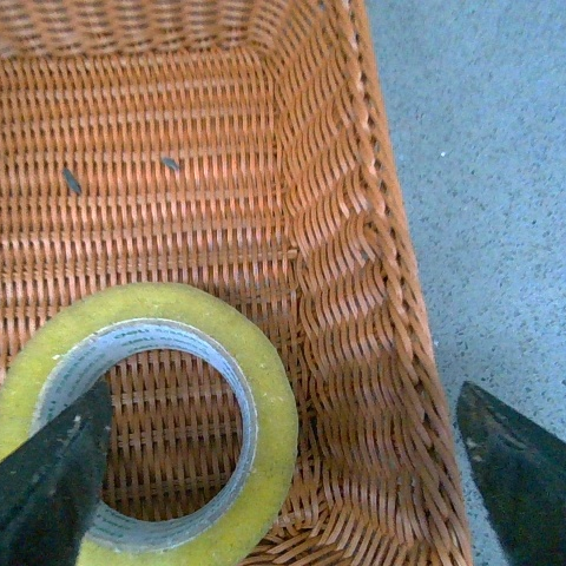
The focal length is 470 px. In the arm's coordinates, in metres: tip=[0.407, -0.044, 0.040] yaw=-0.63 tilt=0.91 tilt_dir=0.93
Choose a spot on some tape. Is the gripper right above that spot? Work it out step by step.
Tape: pixel (124, 321)
Spot straight below the gripper: (253, 426)
Offset right in the image ≈ -0.047 m
Offset up in the image ≈ 0.036 m
Image right, in the arm's axes = (cos(yaw), sin(yaw)) = (cos(-0.63), sin(-0.63)) = (0.808, -0.589)
Image up, in the arm's axes = (-sin(yaw), cos(yaw)) = (0.589, 0.808)
Move = offset right × image right + offset up × image up = -0.047 × (0.808, -0.589) + 0.036 × (0.589, 0.808) = (-0.017, 0.057) m
Target = tip + move = (0.407, -0.044) + (-0.017, 0.057) = (0.390, 0.013) m
Length of the move = √((-0.017)² + 0.057²) = 0.059 m
Lined up (within 0.02 m)? 0.059 ≥ 0.02, so no
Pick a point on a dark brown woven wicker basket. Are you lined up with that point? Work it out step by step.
Dark brown woven wicker basket: pixel (250, 97)
Spot straight below the gripper: (253, 426)
Offset right in the image ≈ 0.000 m
Offset up in the image ≈ 0.181 m
Image right, in the arm's axes = (cos(yaw), sin(yaw)) = (cos(-0.63), sin(-0.63)) = (0.808, -0.589)
Image up, in the arm's axes = (-sin(yaw), cos(yaw)) = (0.589, 0.808)
Move = offset right × image right + offset up × image up = 0.000 × (0.808, -0.589) + 0.181 × (0.589, 0.808) = (0.107, 0.146) m
Target = tip + move = (0.407, -0.044) + (0.107, 0.146) = (0.514, 0.102) m
Length of the move = √(0.107² + 0.146²) = 0.181 m
Lined up (within 0.02 m)? 0.181 ≥ 0.02, so no
